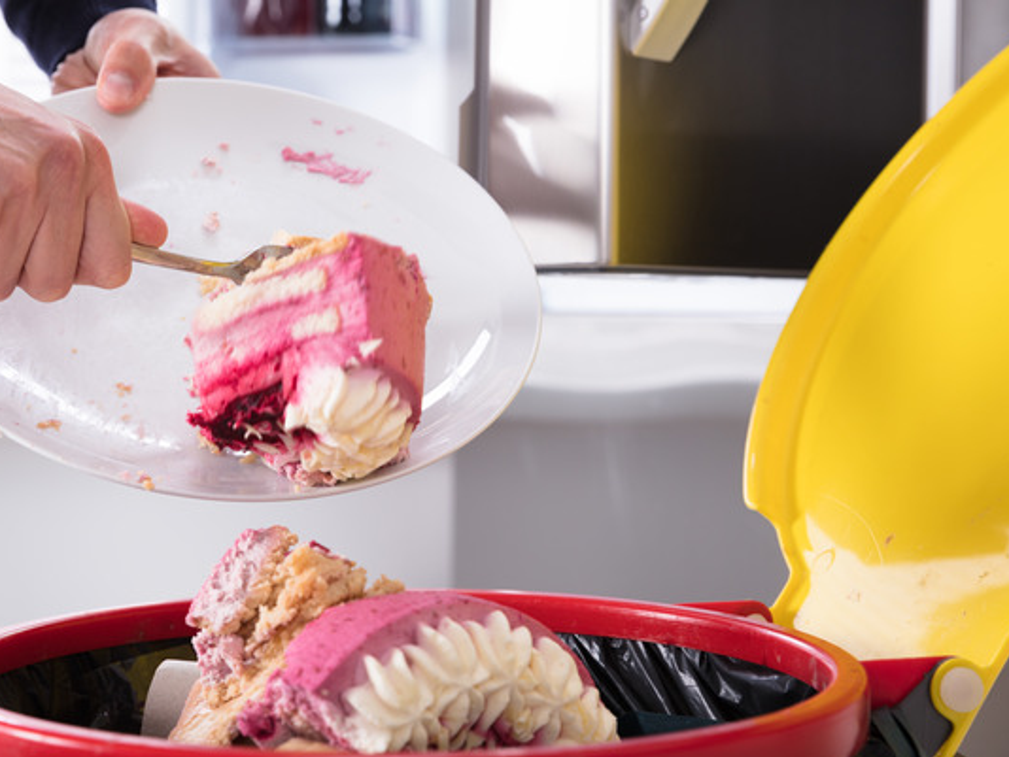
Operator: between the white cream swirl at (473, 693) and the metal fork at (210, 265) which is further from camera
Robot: metal fork
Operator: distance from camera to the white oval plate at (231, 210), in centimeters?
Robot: 77.3
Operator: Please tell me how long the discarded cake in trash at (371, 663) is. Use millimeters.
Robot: 151
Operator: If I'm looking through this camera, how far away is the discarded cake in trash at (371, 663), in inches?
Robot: 23.0
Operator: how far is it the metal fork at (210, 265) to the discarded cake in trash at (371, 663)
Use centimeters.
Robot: 21.2
